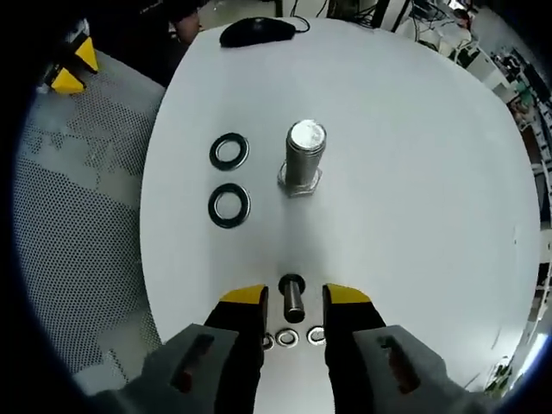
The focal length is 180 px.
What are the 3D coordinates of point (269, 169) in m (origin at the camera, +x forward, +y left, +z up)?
(0.146, 0.014, 0.029)

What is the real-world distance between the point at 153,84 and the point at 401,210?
333mm

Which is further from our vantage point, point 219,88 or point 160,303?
point 219,88

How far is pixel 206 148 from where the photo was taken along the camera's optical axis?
5.91 inches

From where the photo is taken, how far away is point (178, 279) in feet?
0.424

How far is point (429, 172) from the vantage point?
147 mm

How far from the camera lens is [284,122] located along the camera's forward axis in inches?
6.07

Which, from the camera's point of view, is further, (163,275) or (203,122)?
(203,122)

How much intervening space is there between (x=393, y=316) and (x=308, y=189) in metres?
0.139

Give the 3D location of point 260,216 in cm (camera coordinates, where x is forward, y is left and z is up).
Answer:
(13.9, 2.0, -0.9)

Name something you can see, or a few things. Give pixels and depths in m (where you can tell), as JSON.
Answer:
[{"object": "threaded stud", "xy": [304, 155], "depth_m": 0.082}, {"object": "white table", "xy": [414, 216], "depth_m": 0.139}, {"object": "small dark bolt", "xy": [294, 300]}]

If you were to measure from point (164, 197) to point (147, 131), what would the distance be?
117 millimetres

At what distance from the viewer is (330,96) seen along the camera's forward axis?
0.161 m

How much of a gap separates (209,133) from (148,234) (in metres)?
0.114

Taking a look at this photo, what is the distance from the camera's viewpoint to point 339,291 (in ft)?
0.287

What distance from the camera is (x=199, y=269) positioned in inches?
5.17

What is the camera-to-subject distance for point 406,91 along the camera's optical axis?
168 mm
